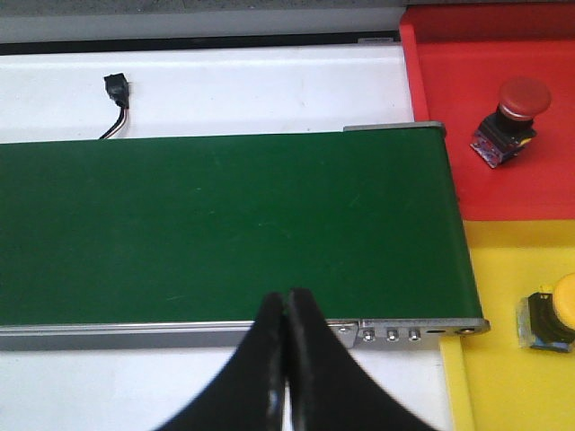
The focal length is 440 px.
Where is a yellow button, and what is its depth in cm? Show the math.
Position in the image: (563, 294)
Opposite edges: (563, 277), (563, 323)
Span in the image = 323 − 277 = 46 px
True span ≈ 2.8 cm
Depth = focal length × true span ÷ span in the image = 440 × 2.8 ÷ 46 = 26.8 cm
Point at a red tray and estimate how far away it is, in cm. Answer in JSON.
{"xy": [464, 49], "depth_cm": 47.5}
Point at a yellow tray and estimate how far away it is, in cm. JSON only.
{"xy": [506, 386], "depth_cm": 31.4}
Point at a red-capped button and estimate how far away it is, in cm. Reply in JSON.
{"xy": [524, 96], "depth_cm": 34.5}
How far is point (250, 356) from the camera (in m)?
0.082
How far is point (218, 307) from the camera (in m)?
0.288
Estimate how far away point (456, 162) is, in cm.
40.8
